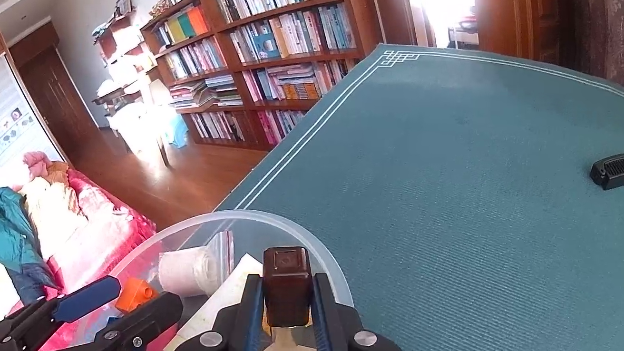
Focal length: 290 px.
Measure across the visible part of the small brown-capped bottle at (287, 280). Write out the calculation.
Real size: about 3.5 cm
Edges: (287, 247), (287, 327)
Apparent size = 327 - 247 = 80 px
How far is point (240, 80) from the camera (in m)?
1.535
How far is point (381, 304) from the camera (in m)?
0.174
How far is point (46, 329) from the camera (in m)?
0.129
